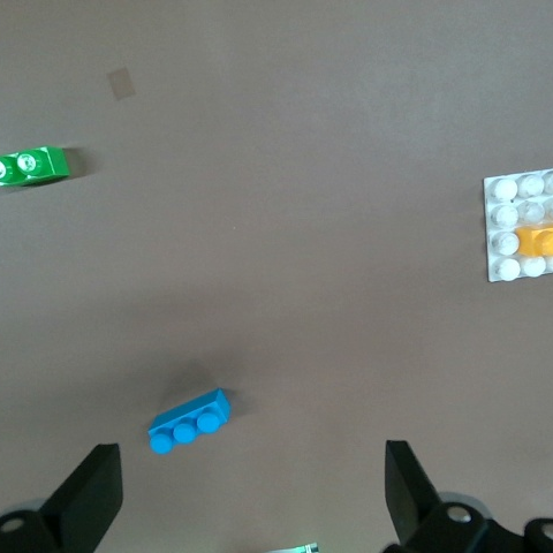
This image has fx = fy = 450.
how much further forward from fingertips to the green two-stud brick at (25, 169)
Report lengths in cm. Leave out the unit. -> 31.1
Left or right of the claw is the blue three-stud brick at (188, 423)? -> left
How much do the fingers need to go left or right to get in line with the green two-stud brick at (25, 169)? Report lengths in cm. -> left by 25.9
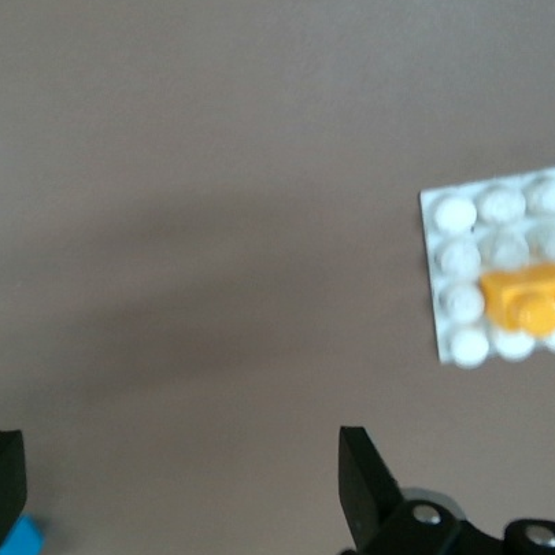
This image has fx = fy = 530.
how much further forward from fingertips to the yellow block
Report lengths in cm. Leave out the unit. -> 16.2
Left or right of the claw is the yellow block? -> right
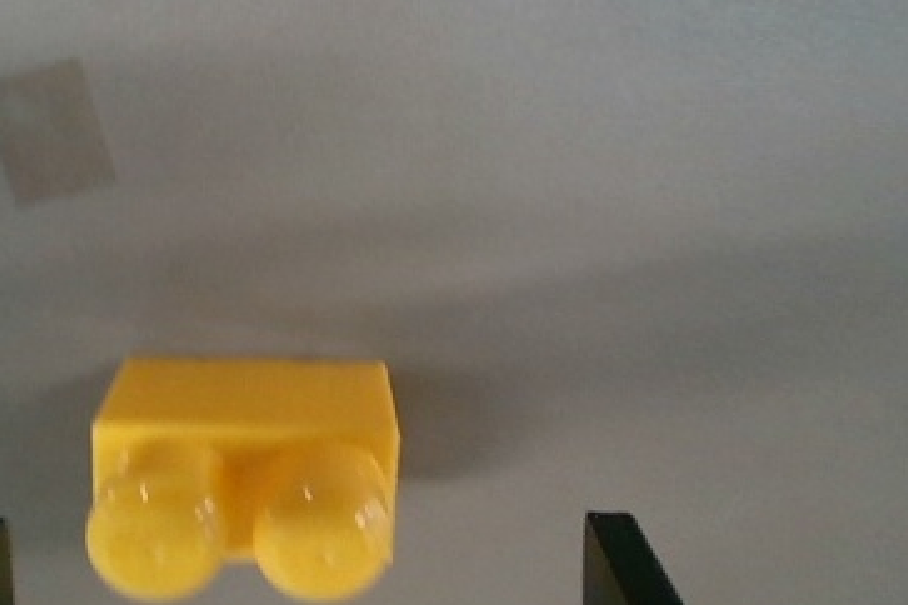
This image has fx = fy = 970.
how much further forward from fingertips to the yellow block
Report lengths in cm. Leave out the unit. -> 3.7
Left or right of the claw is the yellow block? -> left
